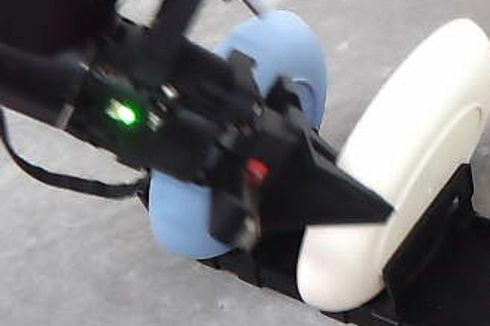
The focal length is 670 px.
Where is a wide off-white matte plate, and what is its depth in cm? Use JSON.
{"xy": [420, 127], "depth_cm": 35.1}
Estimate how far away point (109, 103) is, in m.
0.305
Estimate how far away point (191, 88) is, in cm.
31.1
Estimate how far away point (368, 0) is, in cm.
78.9
